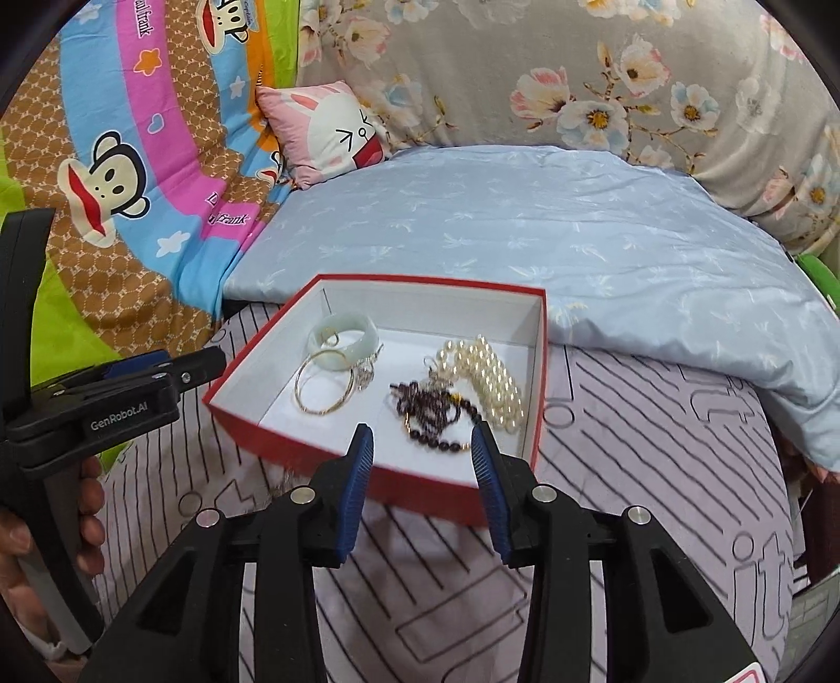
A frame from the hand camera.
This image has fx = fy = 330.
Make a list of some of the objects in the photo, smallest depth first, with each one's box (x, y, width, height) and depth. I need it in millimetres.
pearl necklace: [436, 335, 89, 99]; 236 mm
dark bead bracelet: [391, 382, 90, 71]; 247 mm
red and white box: [204, 274, 344, 252]; 256 mm
silver earring: [352, 345, 32, 46]; 295 mm
pale jade bangle: [307, 313, 72, 58]; 337 mm
light blue quilt: [224, 146, 616, 325]; 350 mm
pink rabbit pillow: [256, 81, 132, 108]; 706 mm

